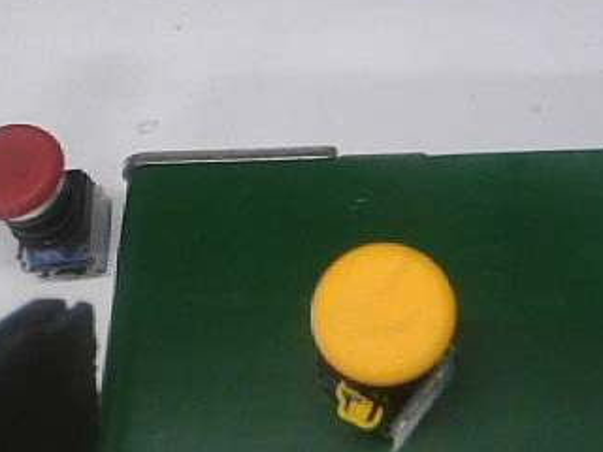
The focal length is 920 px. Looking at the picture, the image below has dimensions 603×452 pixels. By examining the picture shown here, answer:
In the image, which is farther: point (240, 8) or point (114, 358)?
point (240, 8)

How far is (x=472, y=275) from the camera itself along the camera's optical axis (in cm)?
31.9

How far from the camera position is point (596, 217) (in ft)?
1.05

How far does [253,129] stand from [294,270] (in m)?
0.12

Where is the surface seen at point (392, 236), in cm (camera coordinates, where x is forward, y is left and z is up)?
(32.8, -3.2, -0.4)

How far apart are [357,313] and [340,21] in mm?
220

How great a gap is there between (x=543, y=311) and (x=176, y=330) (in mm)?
125

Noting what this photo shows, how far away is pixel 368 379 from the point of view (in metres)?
0.26

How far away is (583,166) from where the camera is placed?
12.90 inches

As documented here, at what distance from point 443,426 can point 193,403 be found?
0.270 feet

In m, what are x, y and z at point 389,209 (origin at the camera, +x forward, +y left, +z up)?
(0.332, -0.031, 0.006)

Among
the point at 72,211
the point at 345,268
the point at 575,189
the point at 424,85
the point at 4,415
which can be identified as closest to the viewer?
the point at 4,415

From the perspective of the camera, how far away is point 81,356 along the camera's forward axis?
100mm

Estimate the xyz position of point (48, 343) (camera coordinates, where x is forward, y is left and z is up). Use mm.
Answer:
(94, 24, -11)

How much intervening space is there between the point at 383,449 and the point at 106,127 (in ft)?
0.70

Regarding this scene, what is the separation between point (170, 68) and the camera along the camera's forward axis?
0.45m

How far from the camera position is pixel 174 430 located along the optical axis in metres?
0.31

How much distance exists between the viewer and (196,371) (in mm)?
320

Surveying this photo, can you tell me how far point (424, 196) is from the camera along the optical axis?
0.33m

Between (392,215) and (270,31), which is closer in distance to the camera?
(392,215)

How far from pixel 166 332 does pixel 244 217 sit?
4.7 centimetres

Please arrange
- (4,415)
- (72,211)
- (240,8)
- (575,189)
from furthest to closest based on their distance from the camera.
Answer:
1. (240,8)
2. (72,211)
3. (575,189)
4. (4,415)

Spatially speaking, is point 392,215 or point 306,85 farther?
point 306,85
